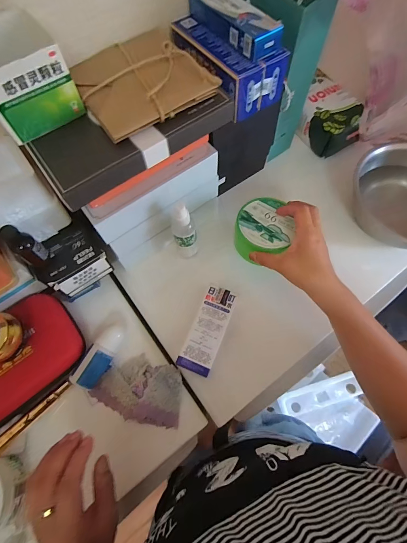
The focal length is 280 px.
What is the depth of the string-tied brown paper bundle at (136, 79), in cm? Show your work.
Edge pixels: (86, 109), (191, 56)
Real size ~ 14.3 cm
Size in pixels = sqrt((191 - 86)**2 + (109 - 56)**2) = 118 px
Depth = focal length * real size / size in pixels = 280 * 14.3 / 118 = 33.9 cm
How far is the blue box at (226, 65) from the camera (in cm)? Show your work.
Edge pixels: (188, 15), (262, 110)
Real size ~ 16.6 cm
Size in pixels = sqrt((262 - 188)**2 + (110 - 15)**2) = 120 px
Depth = focal length * real size / size in pixels = 280 * 16.6 / 120 = 38.7 cm
